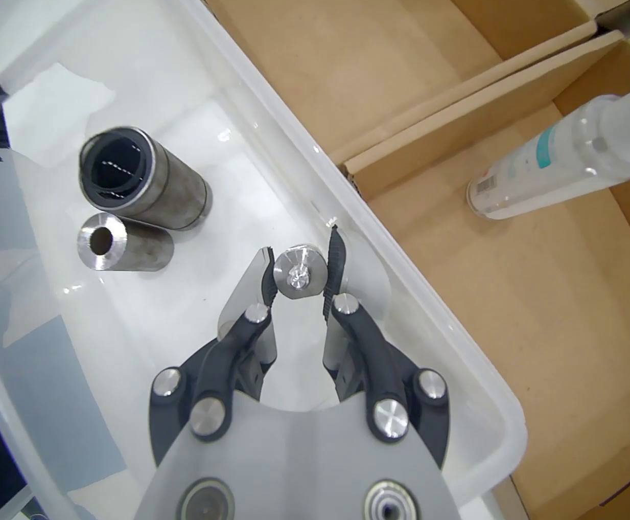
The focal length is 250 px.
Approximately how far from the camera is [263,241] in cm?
19.8

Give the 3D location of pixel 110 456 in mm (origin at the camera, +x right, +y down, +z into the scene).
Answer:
(-174, 168, 195)

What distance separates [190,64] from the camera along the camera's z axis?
20.8cm

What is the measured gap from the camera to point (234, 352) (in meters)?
0.075

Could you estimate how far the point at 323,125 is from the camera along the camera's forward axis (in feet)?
0.640

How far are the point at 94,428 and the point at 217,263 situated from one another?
7.09 inches

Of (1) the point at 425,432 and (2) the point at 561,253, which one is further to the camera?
(2) the point at 561,253

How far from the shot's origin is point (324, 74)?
0.197 meters

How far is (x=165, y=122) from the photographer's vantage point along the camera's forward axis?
205 mm

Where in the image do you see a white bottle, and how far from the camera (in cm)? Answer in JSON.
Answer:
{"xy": [553, 157], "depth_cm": 10.9}

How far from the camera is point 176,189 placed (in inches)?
6.11

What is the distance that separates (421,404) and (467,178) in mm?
185

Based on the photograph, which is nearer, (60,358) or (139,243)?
(139,243)

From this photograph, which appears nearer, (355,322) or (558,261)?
(355,322)

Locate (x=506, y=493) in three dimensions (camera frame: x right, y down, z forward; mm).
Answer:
(146, 179, 173)

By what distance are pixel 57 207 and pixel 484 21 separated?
0.415 metres

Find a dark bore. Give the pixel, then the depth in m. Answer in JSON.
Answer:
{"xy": [136, 179], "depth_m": 0.135}

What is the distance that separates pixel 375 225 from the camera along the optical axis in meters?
0.112

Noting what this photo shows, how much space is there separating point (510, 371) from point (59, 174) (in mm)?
419

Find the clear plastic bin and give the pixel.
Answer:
(350, 214)
